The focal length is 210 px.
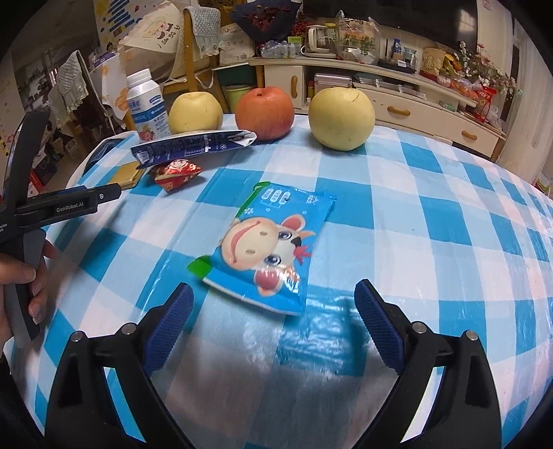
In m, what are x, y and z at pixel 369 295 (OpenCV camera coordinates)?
(0.049, 0.035, 0.095)

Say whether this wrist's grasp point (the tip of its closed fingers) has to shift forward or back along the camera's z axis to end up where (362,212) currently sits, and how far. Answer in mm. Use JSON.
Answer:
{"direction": "forward", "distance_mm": 43}

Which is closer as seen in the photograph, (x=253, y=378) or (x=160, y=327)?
(x=160, y=327)

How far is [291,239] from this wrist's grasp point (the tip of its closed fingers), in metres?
0.030

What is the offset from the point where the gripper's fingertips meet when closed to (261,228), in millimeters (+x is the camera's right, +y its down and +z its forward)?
(-9, -35, 8)

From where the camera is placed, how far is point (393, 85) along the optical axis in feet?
2.901

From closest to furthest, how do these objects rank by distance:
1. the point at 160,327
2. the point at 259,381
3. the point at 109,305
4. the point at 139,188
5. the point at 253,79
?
the point at 160,327, the point at 259,381, the point at 109,305, the point at 139,188, the point at 253,79

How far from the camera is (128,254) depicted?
0.163m

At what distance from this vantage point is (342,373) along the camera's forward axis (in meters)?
0.097

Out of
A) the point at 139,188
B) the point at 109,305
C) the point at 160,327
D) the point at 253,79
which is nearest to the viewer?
the point at 160,327

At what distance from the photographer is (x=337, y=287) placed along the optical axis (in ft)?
0.436

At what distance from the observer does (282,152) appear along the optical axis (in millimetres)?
238

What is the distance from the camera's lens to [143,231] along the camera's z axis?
17.9cm

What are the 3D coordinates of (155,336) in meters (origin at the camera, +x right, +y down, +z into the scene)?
(-0.048, 0.045, 0.068)

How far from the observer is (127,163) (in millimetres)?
278

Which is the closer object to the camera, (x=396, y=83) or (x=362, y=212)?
(x=362, y=212)

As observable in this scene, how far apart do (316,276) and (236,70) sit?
148.1cm

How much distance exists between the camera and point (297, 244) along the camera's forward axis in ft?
0.426

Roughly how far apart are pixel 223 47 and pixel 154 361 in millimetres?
1640

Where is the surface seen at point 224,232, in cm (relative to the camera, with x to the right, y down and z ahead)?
(-4.0, 0.6, 17.1)

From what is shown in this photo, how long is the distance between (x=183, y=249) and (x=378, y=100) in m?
1.270

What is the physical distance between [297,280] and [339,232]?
65mm

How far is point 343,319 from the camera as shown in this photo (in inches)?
4.66

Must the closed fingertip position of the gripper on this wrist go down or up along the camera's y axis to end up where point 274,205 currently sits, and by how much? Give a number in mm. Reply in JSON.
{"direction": "up", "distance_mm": 51}

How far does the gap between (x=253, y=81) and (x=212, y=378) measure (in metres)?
1.508

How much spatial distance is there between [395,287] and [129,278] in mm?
209

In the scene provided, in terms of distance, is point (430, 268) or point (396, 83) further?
point (396, 83)
